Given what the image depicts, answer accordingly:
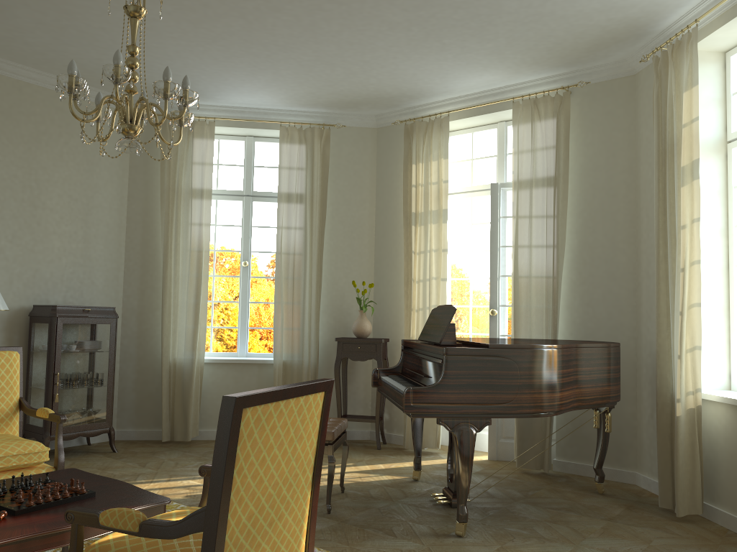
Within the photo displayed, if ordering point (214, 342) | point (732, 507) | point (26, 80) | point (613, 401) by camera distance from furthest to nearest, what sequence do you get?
1. point (214, 342)
2. point (26, 80)
3. point (613, 401)
4. point (732, 507)

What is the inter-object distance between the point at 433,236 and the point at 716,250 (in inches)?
103

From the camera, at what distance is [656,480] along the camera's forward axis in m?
5.03

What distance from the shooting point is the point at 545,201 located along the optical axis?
228 inches

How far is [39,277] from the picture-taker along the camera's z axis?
6.10 m

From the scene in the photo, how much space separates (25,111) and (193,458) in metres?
3.64

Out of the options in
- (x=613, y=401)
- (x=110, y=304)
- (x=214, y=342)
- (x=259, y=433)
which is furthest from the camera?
(x=214, y=342)

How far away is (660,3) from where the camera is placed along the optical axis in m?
4.53

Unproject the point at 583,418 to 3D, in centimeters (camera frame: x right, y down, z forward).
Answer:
(189, 125, 561)

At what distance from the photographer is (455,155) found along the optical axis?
22.8 ft

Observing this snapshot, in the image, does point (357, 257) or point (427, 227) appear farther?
point (357, 257)

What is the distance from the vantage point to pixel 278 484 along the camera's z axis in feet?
7.07

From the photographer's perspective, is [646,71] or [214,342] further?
[214,342]

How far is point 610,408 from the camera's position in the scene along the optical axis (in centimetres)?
490

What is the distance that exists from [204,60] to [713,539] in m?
5.37

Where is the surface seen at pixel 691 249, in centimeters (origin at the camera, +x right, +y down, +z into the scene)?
(221, -18, 438)

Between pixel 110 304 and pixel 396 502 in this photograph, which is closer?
pixel 396 502

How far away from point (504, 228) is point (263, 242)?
9.03 feet

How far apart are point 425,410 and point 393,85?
140 inches

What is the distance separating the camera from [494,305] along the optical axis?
6.20 meters

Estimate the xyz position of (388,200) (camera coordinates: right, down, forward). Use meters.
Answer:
(0.22, -0.83, 7.08)

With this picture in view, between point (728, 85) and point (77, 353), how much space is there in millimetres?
5852

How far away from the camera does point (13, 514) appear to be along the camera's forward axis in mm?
2582
